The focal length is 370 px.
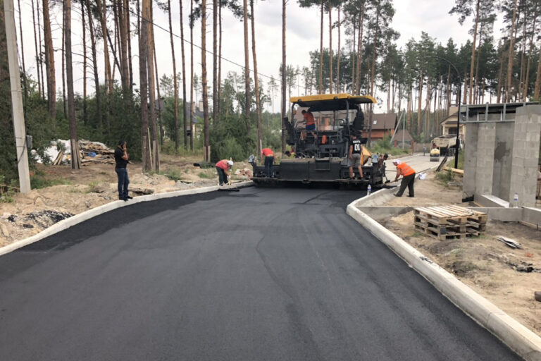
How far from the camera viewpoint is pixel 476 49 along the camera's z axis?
45938 mm

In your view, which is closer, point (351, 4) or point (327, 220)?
point (327, 220)

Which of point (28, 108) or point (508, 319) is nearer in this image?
point (508, 319)

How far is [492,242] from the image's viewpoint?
675cm

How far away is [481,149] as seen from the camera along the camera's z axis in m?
11.1

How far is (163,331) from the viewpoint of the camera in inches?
139

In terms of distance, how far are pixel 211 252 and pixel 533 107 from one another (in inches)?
338

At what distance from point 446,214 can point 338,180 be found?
6533mm

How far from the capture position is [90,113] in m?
26.9

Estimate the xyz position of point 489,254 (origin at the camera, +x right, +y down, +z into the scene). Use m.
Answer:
(3.44, 1.16, 5.83)

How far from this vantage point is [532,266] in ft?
17.7

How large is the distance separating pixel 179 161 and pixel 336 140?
13.0m

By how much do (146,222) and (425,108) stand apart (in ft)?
216

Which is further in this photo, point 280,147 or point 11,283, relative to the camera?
point 280,147

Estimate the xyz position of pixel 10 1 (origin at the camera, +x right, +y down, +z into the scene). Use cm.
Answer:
(-587, -402, 835)

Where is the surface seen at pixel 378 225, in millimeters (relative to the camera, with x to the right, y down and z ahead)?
(2163, 895, 7414)

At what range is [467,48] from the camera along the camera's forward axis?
53.7 metres

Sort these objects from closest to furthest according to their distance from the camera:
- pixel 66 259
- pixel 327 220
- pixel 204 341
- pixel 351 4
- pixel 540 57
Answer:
pixel 204 341 < pixel 66 259 < pixel 327 220 < pixel 540 57 < pixel 351 4

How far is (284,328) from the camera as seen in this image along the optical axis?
359 centimetres

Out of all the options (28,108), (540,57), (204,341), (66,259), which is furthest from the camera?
(540,57)

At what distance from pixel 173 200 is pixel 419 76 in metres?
55.8

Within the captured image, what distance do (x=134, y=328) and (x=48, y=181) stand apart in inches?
397

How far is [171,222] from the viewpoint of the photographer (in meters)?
8.20
